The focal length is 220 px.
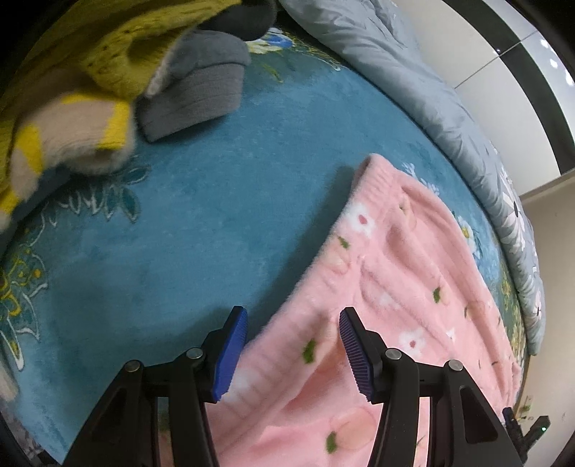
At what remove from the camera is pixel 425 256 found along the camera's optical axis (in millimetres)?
188

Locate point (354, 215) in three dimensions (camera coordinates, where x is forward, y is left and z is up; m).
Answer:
(0.157, -0.047, 0.028)

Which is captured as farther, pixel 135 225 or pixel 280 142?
pixel 280 142

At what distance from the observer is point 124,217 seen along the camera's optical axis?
0.387 ft

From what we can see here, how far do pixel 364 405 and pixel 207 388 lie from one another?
133 mm

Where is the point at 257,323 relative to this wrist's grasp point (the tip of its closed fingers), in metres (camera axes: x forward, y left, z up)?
(0.008, 0.021, -0.011)

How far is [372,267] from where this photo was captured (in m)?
0.163

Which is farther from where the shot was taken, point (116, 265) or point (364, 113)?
point (364, 113)

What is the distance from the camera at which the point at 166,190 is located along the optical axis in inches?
5.31

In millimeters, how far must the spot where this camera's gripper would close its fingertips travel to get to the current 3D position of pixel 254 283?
31

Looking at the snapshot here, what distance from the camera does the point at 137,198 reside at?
12.5 centimetres

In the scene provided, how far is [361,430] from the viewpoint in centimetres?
12.5

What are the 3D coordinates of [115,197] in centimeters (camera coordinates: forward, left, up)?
(11.8, 12.4, 3.9)

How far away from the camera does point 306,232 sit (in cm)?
17.1

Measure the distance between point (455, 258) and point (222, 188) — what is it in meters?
0.259

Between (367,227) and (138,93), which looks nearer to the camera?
(138,93)

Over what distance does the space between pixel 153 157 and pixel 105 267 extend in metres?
0.089

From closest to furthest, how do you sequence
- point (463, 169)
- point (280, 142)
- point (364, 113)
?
point (280, 142)
point (364, 113)
point (463, 169)

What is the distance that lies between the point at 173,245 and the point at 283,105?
187mm

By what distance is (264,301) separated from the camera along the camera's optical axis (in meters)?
0.144

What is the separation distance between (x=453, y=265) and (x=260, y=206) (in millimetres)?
230

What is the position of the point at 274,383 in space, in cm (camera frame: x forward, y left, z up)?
(10.6, 0.9, -7.1)

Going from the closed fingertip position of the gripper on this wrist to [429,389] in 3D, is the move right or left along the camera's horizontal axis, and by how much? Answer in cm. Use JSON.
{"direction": "right", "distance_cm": 5.3}

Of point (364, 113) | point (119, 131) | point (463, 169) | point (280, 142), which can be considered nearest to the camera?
point (119, 131)

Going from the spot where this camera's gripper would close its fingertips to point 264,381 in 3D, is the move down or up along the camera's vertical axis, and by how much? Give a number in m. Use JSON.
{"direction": "down", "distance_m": 0.035}

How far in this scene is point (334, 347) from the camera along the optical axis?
0.129 meters

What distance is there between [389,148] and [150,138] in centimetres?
28.9
